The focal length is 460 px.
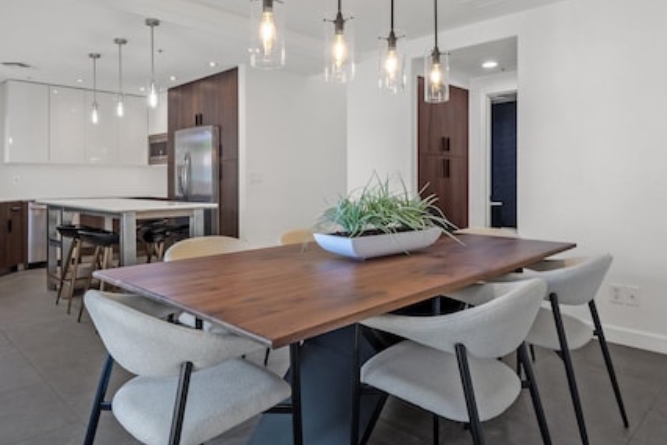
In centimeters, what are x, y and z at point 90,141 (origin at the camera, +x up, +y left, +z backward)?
(114, 343, -617)

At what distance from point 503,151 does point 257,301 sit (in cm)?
524

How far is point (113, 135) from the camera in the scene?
643 cm

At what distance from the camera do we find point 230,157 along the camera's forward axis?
528 cm

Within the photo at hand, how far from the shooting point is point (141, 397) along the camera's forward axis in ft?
4.52

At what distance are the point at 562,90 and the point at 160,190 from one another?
244 inches

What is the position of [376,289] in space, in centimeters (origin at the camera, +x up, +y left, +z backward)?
(-20, -13, -147)

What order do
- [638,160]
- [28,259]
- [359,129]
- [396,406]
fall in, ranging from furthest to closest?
[28,259] → [359,129] → [638,160] → [396,406]

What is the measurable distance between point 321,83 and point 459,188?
2.24m

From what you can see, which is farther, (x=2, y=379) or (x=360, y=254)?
(x=2, y=379)

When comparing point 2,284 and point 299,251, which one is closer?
point 299,251

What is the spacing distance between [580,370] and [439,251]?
4.07 feet

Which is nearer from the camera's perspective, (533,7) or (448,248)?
(448,248)

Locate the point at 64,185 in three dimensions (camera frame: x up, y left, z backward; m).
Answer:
(0.54, 3.83, -6.29)

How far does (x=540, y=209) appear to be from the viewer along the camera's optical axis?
11.7 feet

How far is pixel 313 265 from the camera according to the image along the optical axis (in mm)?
1872

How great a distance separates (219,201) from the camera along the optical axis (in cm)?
548

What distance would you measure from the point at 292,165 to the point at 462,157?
2.01m

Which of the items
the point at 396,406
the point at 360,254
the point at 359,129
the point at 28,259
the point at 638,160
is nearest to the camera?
the point at 360,254

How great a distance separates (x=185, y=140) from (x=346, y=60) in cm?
419

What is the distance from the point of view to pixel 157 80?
5.79 meters

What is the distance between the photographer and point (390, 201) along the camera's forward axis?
216 cm

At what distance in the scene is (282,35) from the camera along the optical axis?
2026 millimetres
